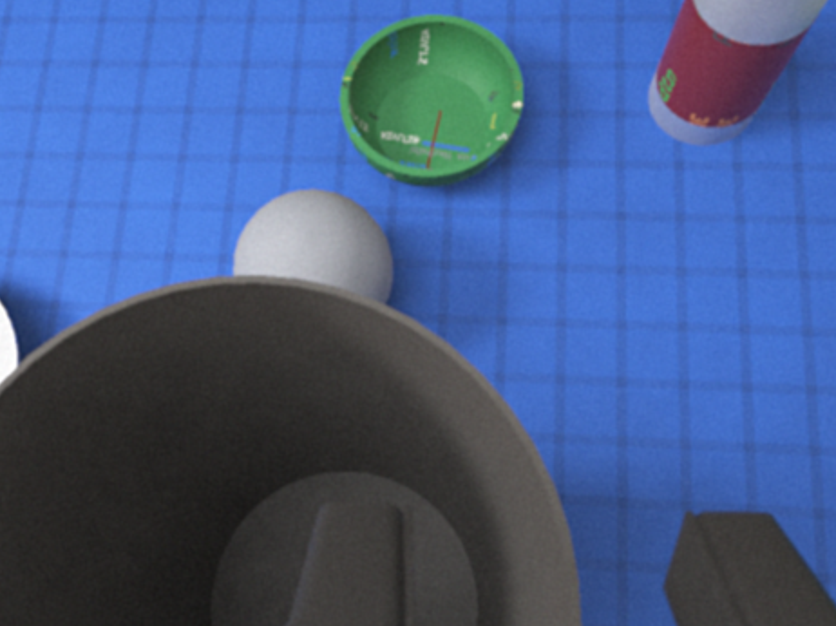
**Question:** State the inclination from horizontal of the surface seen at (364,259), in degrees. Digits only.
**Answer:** 48

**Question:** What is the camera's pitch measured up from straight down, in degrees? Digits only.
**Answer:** 20

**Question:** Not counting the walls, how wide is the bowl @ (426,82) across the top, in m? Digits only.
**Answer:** 0.075

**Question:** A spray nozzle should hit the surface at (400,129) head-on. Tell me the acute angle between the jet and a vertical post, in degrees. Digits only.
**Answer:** 0

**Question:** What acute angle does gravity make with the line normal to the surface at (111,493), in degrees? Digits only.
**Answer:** 87

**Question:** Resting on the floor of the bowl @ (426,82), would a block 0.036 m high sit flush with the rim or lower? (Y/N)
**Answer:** N

